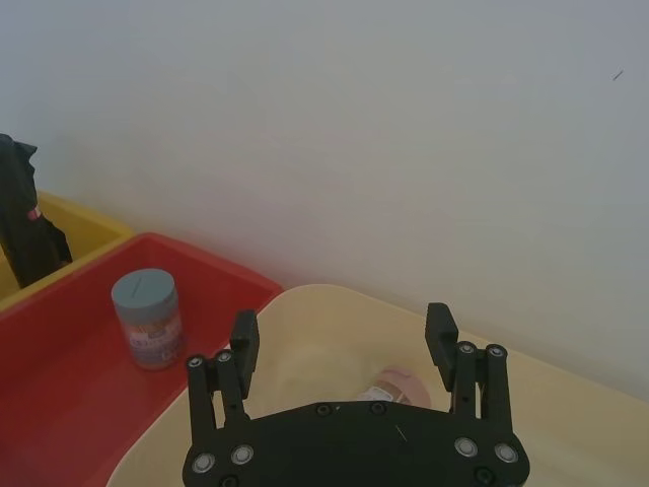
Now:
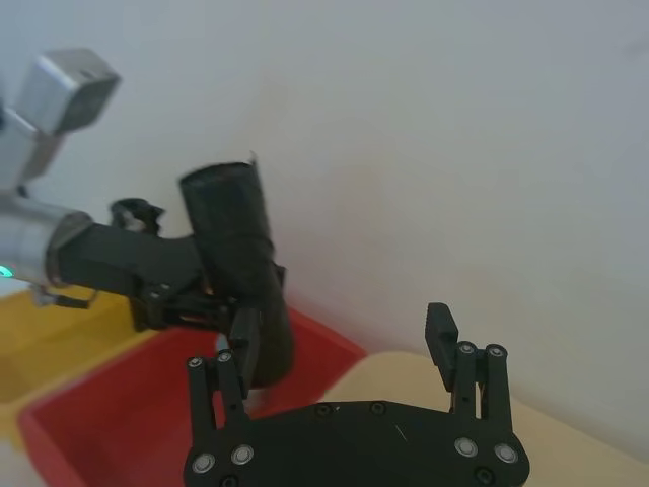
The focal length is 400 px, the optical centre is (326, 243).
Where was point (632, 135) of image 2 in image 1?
[537, 29]
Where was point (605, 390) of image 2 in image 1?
[512, 298]
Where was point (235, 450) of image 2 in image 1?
on the gripper
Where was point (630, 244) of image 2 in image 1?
[534, 149]
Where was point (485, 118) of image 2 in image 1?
[388, 15]
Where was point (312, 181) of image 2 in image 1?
[208, 103]
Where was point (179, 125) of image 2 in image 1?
[41, 41]
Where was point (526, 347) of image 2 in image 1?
[440, 265]
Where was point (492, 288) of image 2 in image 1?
[404, 208]
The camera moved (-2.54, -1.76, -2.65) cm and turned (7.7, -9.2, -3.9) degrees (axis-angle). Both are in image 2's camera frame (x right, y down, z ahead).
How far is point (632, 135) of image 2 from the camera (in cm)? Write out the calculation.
Same point in image 1: (537, 29)
Lens distortion: small
Corrected for the turn = (537, 29) rotated by (-7.7, 9.2, 3.9) degrees = (624, 93)
Parallax in y = 93 - 135 = -42 px
Pixels from centre = 93 - 243 = -150 px
Depth = (focal length * move down - pixels from centre * move ahead) / parallax = (400 * (-1.76) - (-150) * (-2.65)) / (-42) = (-704 - 397.5) / (-42) = -1101.5 / (-42) = 26.2 cm
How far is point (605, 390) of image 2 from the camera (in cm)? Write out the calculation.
Same point in image 1: (512, 298)
Lens distortion: small
Corrected for the turn = (512, 298) rotated by (-7.7, 9.2, 3.9) degrees = (598, 379)
Parallax in y = 379 - 390 = -11 px
Pixels from centre = 379 - 243 = 136 px
Depth = (focal length * move down - pixels from centre * move ahead) / parallax = (400 * (-1.76) - 136 * (-2.65)) / (-11) = (-704 - (-360.4)) / (-11) = -343.6 / (-11) = 31.2 cm
